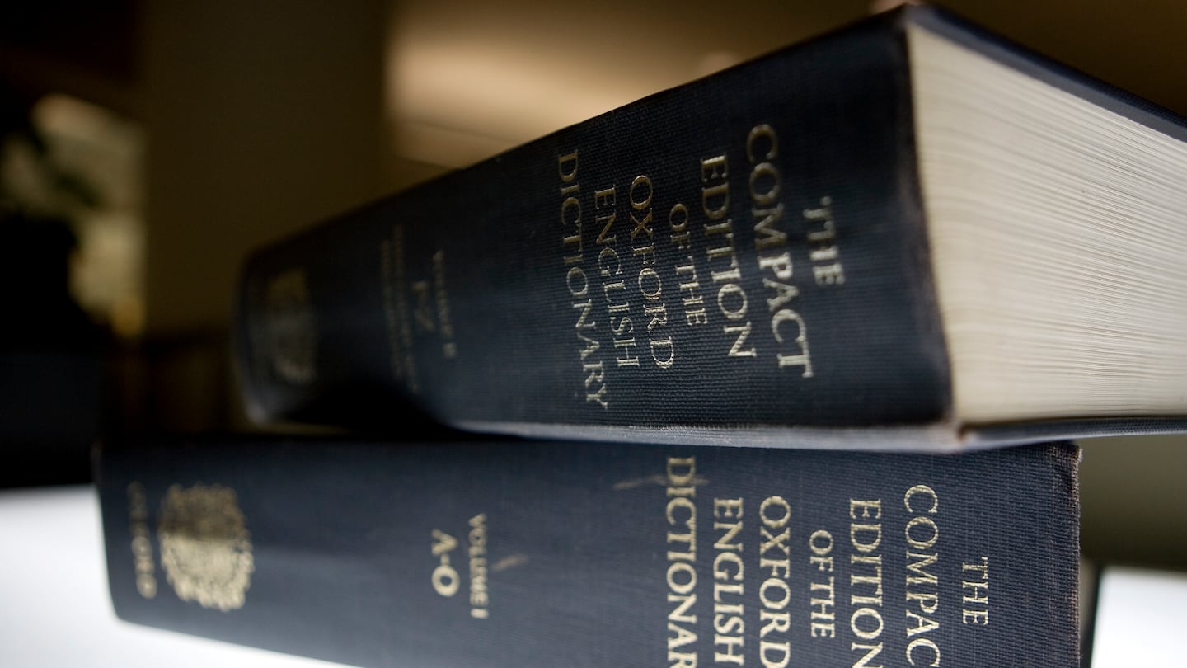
When you look at this picture and think about how far things are from the camera, which would you say is nearer, the book spine at (634, 269) or the navy blue book at (595, 552)? Answer in a sentence.
The book spine is closer to the camera.
So how far is the navy blue book at (595, 552) from the book spine at (634, 269)? Use mm. Roughly is fine. Tell me briefly.
Approximately 112 mm.
How far does the point at (642, 171) sit from the point at (731, 541)? Use mm. Roughly is fine. Tell me briefly.
Around 126 mm, point to point.
How far is the point at (642, 171) from where the picture was taken? Use mm. Roughly is fine. Tell me briefly.
Around 317 mm.
Can you tell how far the point at (731, 541) is from the camera? Use mm. Roughly is fine. Answer in a sentence.
Its depth is about 352 mm.
Is the point at (1019, 332) less than 100 mm from the camera? Yes or no?
no
